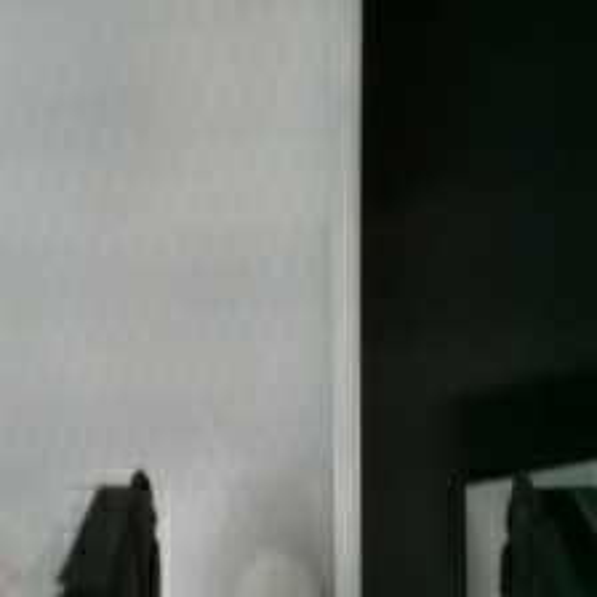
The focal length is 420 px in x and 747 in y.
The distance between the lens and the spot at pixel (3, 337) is 144 mm.
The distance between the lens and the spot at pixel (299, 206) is 134 mm.
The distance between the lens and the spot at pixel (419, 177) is 131 mm.
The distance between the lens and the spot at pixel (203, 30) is 126 mm.
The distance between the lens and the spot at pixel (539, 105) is 126 mm.
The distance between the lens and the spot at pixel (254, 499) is 154 mm.
